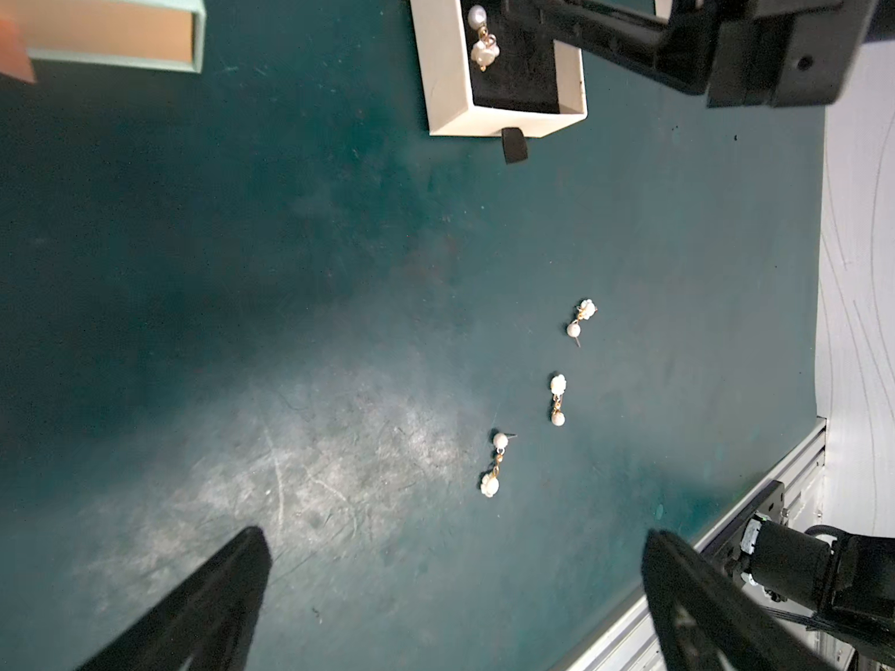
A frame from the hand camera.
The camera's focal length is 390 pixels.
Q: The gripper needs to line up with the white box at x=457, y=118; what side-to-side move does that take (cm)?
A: 0.1 centimetres to the left
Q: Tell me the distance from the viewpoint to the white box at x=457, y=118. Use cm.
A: 16.2 centimetres
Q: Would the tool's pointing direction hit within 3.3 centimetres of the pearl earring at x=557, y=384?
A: no
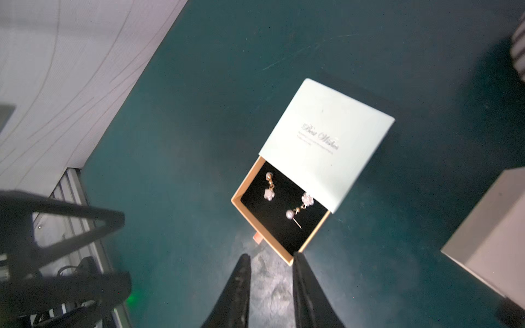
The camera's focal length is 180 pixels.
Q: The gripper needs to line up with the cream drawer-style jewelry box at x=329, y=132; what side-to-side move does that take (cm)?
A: 5.6 centimetres to the right
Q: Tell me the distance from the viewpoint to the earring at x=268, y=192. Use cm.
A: 20.9 centimetres
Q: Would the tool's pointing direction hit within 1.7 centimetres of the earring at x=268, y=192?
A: no
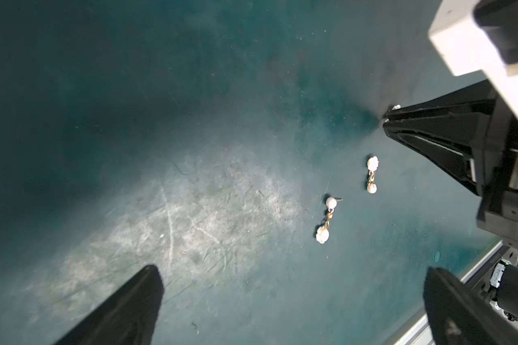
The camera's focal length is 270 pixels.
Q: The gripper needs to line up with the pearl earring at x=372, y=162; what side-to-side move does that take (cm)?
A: 6.4 centimetres to the right
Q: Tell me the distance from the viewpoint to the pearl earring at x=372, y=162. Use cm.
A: 22.9 centimetres
